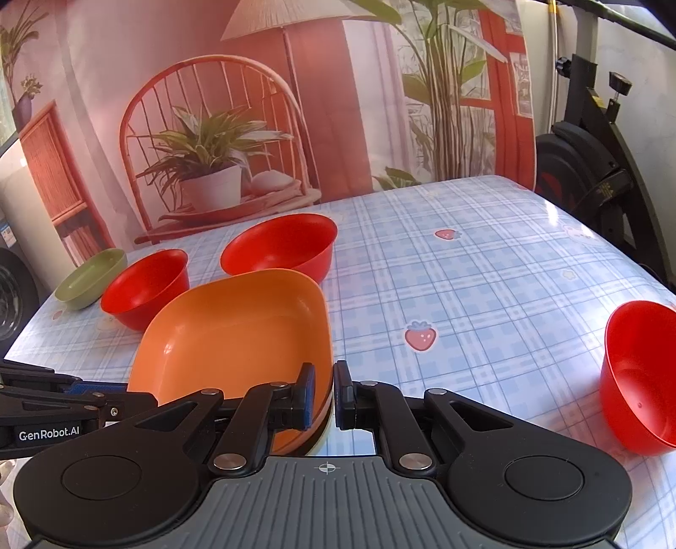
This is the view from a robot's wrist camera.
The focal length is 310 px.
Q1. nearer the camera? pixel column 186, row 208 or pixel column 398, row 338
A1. Pixel column 398, row 338

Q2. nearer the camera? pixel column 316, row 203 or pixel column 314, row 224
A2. Pixel column 314, row 224

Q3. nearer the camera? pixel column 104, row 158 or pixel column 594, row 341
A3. Pixel column 594, row 341

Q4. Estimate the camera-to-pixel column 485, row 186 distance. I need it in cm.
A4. Approximately 45.0 cm

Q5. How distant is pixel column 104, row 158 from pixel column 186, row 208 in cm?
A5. Approximately 25.3 cm

